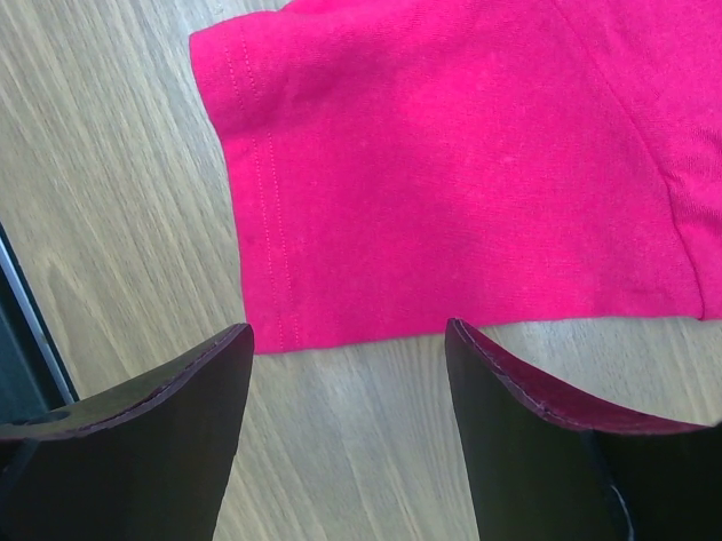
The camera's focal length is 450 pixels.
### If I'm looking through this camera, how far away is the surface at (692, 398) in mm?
194 mm.

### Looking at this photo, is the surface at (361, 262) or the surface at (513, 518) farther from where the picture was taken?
The surface at (361, 262).

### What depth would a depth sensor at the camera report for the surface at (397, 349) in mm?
209 mm.

